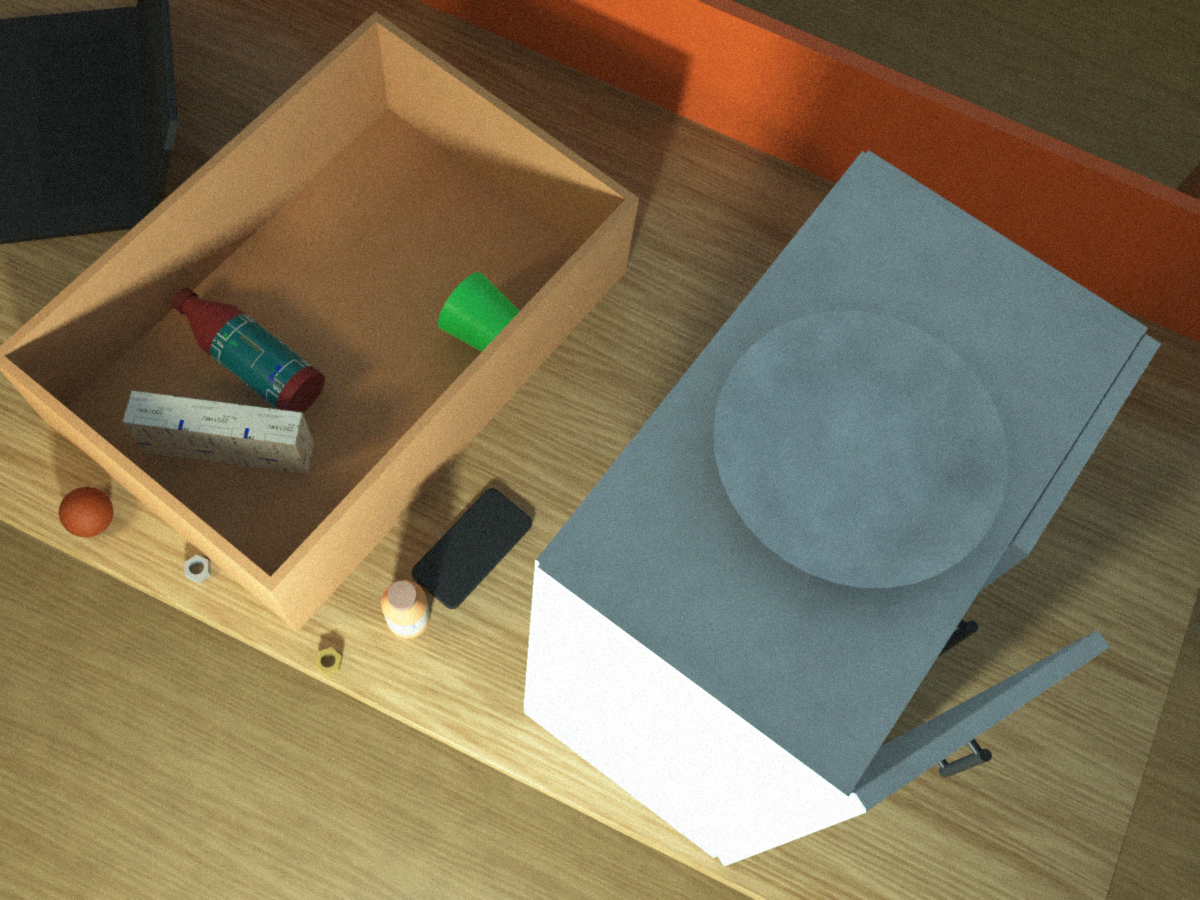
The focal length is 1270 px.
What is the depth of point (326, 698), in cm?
200.3
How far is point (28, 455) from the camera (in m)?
1.463
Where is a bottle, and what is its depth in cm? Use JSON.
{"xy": [251, 352], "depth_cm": 145.7}
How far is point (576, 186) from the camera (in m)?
1.500
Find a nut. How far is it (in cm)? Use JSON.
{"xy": [196, 561], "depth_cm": 142.3}
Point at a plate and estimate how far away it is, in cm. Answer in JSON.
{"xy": [860, 449], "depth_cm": 90.8}
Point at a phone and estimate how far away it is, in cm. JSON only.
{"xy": [471, 548], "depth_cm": 145.1}
